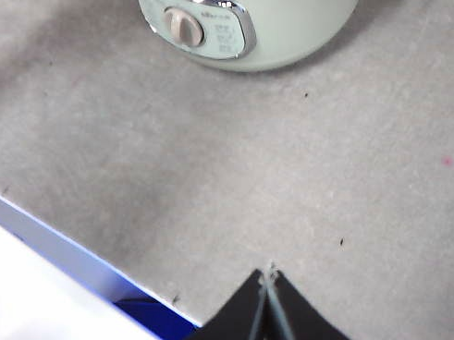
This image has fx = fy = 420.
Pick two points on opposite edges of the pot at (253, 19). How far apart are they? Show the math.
True span: about 19.9 cm
Edges: (148, 24), (344, 24)
Span in pixels = 344 - 148 = 196 px
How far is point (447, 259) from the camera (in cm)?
37.6
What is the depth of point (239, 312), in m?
0.097
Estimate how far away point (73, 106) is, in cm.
46.4
